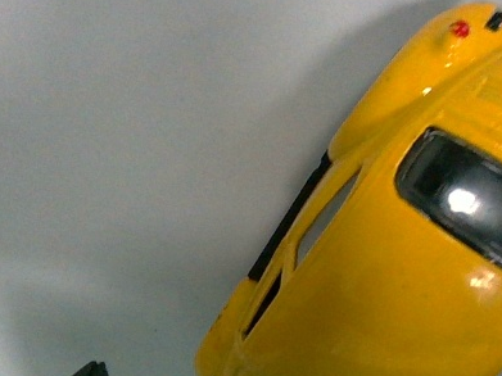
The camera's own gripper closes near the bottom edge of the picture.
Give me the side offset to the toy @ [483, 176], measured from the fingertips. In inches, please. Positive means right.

+0.9

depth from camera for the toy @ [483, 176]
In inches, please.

2.8

